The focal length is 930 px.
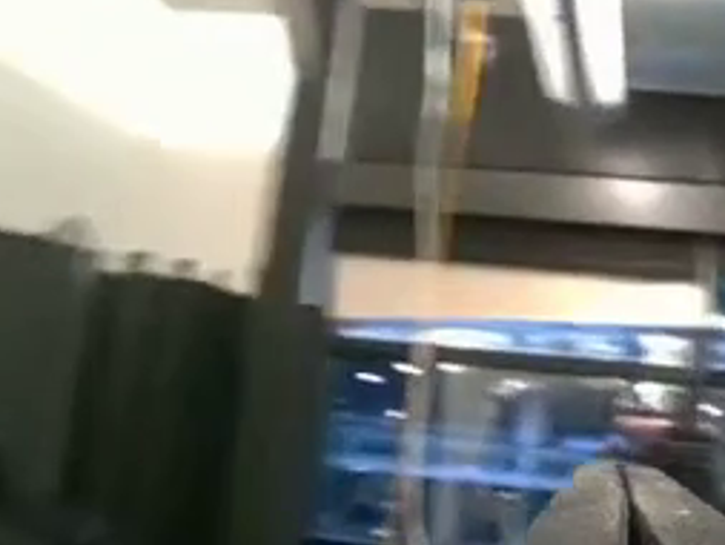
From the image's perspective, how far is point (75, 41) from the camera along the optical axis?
302.5cm

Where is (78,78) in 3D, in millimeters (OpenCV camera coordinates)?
(-814, -566, 3012)

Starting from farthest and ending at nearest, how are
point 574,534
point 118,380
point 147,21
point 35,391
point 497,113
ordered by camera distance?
point 497,113
point 147,21
point 118,380
point 35,391
point 574,534

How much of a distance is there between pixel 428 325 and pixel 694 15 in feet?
5.317

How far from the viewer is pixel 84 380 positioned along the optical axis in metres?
2.865

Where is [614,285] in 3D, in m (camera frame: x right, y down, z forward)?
(1.029, 0.049, 3.688)

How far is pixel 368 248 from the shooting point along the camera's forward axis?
13.240ft

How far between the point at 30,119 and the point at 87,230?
1.110 ft

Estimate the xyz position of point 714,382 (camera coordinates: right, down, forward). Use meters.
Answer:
(1.406, 0.437, 3.524)

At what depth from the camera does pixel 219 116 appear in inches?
134.16

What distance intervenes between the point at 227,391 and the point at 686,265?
6.084ft

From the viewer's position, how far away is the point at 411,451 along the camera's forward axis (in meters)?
3.844

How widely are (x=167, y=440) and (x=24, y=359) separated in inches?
21.19

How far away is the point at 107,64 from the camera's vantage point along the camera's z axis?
10.189 ft

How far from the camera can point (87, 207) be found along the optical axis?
294.5cm

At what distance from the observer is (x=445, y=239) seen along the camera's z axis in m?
3.944

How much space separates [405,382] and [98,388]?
1396mm

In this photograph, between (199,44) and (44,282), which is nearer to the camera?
(44,282)

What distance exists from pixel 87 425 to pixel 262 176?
3.546 ft

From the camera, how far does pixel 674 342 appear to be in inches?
140.94

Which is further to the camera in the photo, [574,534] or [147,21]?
[147,21]

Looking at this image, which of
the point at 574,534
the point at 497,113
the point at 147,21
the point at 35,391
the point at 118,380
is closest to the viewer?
the point at 574,534

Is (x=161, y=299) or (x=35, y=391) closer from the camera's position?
(x=35, y=391)
